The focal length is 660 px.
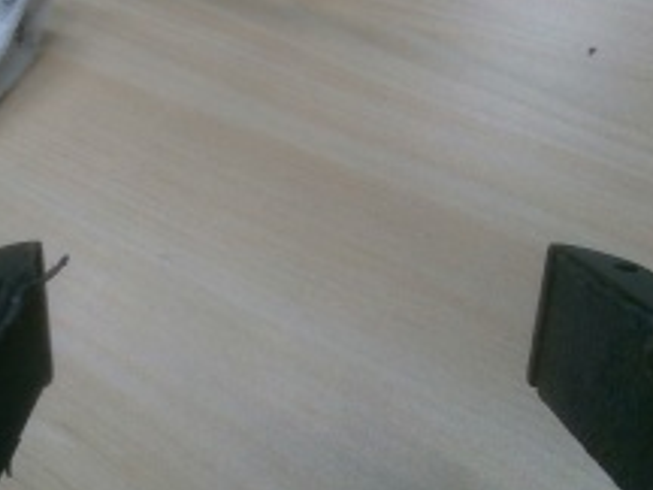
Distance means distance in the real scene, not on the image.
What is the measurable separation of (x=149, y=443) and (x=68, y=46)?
0.14 meters

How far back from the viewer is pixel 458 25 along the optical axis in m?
0.21

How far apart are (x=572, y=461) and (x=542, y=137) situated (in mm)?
86

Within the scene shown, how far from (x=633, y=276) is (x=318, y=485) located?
0.07 m

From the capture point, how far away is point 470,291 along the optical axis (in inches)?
6.14

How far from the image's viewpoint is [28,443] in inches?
5.21

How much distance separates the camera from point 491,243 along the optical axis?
16.4 cm

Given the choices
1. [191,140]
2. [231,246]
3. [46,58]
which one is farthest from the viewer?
[46,58]

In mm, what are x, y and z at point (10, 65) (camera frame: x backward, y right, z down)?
(-193, -99, -57)

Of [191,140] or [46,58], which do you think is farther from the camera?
[46,58]

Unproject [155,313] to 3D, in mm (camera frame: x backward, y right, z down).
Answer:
(-151, -40, 16)

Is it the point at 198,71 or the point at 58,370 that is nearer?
the point at 58,370

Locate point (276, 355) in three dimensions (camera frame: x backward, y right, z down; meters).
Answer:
(-0.146, -0.011, 0.024)

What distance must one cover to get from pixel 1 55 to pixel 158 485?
0.14 m

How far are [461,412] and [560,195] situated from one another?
6.4cm

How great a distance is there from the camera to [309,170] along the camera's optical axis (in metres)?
0.18

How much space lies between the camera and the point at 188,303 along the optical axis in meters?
0.15

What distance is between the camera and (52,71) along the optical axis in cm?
20.0

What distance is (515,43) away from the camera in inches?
8.09

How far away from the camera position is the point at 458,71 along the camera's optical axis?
0.20 meters

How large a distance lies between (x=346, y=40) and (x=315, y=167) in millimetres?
54

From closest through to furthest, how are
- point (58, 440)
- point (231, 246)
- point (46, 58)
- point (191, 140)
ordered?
point (58, 440)
point (231, 246)
point (191, 140)
point (46, 58)
